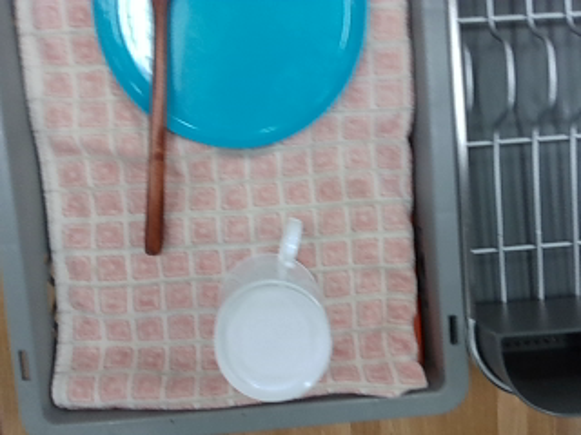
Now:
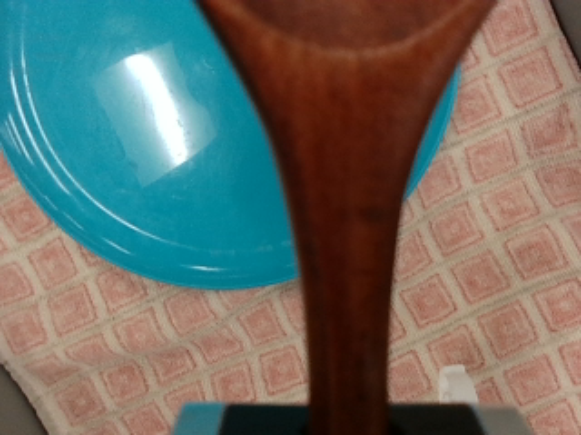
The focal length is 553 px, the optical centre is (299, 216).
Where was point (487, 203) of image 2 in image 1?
[346, 152]
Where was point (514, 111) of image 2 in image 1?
[375, 107]
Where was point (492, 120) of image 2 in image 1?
[363, 107]
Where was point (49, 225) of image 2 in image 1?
[97, 61]
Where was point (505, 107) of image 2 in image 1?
[371, 103]
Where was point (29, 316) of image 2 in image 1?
[65, 108]
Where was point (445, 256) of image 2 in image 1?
[314, 172]
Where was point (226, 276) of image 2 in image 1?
[192, 131]
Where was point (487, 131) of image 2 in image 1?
[359, 112]
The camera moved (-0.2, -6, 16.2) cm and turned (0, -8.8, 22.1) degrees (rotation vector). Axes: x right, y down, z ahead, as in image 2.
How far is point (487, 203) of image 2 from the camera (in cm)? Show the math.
In image 1: (346, 152)
Lens distortion: small
Corrected for the turn = (346, 152) rotated by (0, 8.8, -22.1) degrees = (403, 121)
Shift in x = 403 - 487 = -84 px
Pixels from centre = 403 - 299 = 104 px
Depth = (focal length * move right - pixels from centre * move ahead) / shift = (553 * (-0.2) - 104 * 16.2) / (-84) = (-110.6 - 1684.8) / (-84) = -1795.4 / (-84) = 21.4 cm
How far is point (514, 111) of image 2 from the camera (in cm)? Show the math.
In image 1: (375, 107)
Lens distortion: small
Corrected for the turn = (375, 107) rotated by (0, 8.8, -22.1) degrees = (413, 66)
Shift in x = 413 - 514 = -101 px
Pixels from centre = 413 - 299 = 114 px
Depth = (focal length * move right - pixels from centre * move ahead) / shift = (553 * (-0.2) - 114 * 16.2) / (-101) = (-110.6 - 1846.8) / (-101) = -1957.4 / (-101) = 19.4 cm
